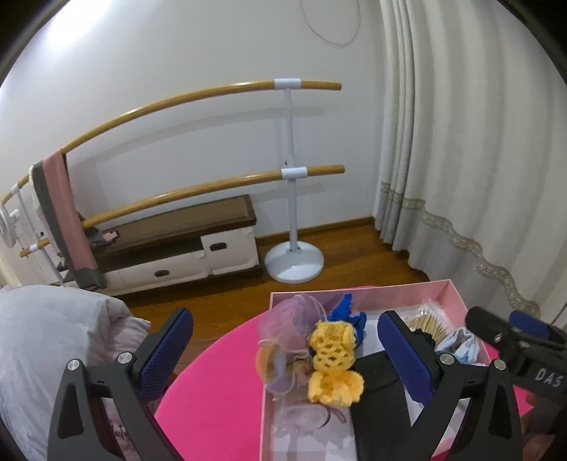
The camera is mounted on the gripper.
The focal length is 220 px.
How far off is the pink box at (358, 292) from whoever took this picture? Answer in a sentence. In this image, the depth of the pink box at (358, 292) is roughly 32.2cm.
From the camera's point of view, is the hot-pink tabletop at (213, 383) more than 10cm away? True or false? true
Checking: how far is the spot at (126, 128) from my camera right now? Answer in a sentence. As far as I can tell, the spot at (126, 128) is 84.3cm from the camera.
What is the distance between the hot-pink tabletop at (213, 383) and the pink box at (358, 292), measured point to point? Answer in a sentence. The 3D distance between the hot-pink tabletop at (213, 383) and the pink box at (358, 292) comes to 24.7cm.
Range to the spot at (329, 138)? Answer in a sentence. The depth of the spot at (329, 138) is 123.3cm.
